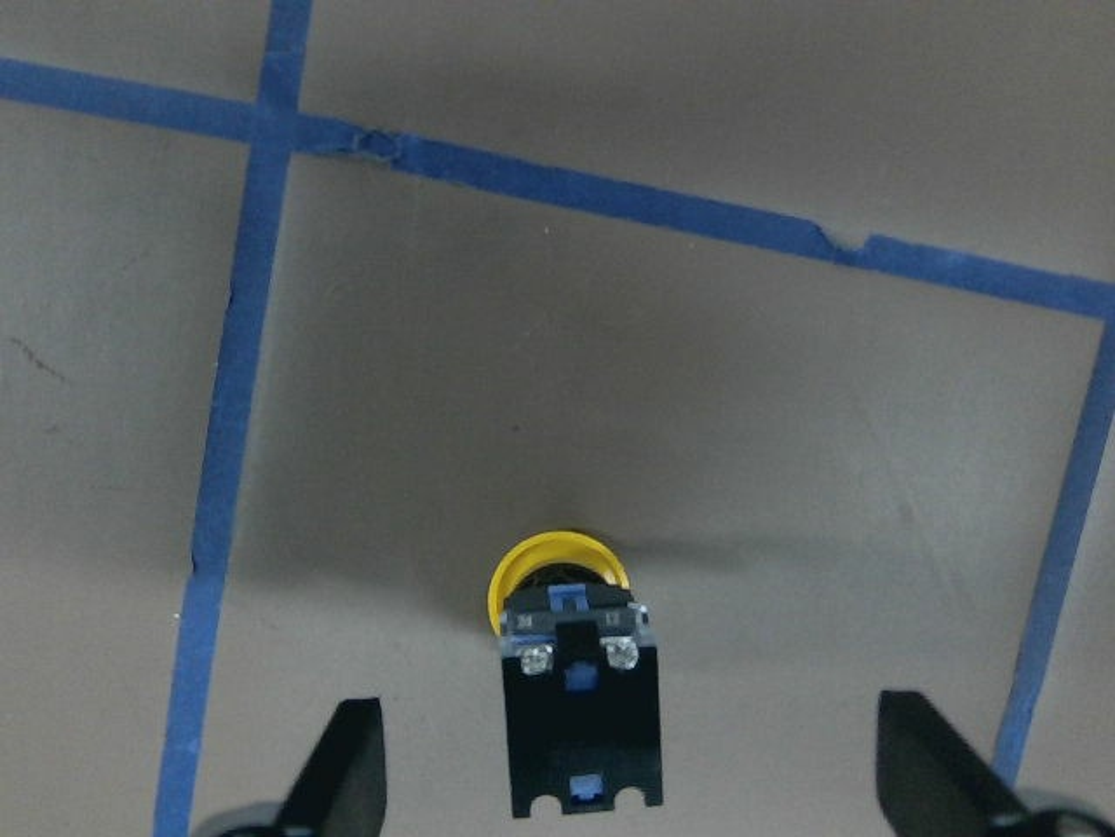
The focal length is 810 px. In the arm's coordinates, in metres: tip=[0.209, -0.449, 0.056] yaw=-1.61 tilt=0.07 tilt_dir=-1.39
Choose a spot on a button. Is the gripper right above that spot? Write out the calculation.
Button: pixel (575, 700)
Where the gripper would land: (625, 711)
Offset right in the picture: about -0.010 m
Offset up in the picture: about 0.005 m
Picture right, in the arm's axes = (cos(yaw), sin(yaw)) = (cos(-1.61), sin(-1.61)) = (-0.039, -0.999)
Picture up, in the arm's axes = (-sin(yaw), cos(yaw)) = (0.999, -0.039)
Move = offset right * picture right + offset up * picture up = -0.010 * (-0.039, -0.999) + 0.005 * (0.999, -0.039) = (0.005, 0.010) m
Goal = tip + move = (0.209, -0.449) + (0.005, 0.010) = (0.214, -0.439) m
Length of the move = sqrt(0.005^2 + 0.010^2) = 0.011 m
Lined up (within 0.02 m)? 0.011 < 0.02, so yes
